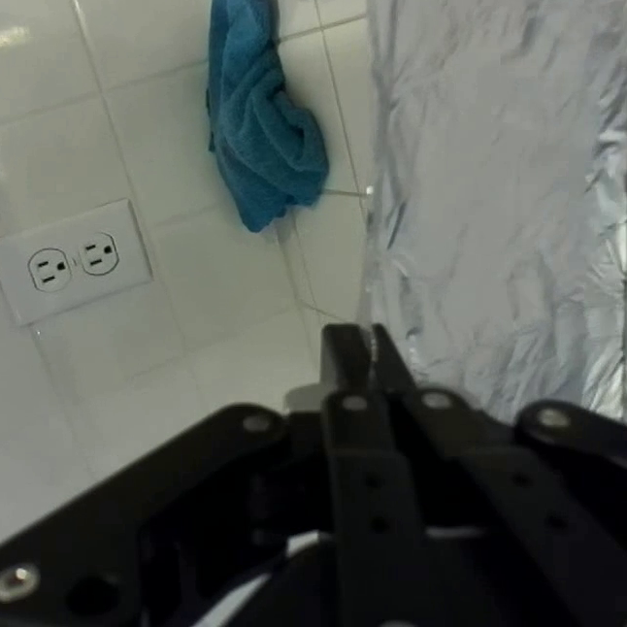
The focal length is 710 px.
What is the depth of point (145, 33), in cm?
56.5
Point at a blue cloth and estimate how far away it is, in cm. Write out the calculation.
Pixel: (268, 148)
Edge pixels: (212, 2), (290, 205)
Size in pixels = √((290 - 212)² + (205 - 2)²) = 217 px
True size ≈ 16.3 cm
Depth = focal length × true size / size in pixels = 710 × 16.3 / 217 = 53.3 cm
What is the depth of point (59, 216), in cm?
56.1
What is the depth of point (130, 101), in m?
0.568
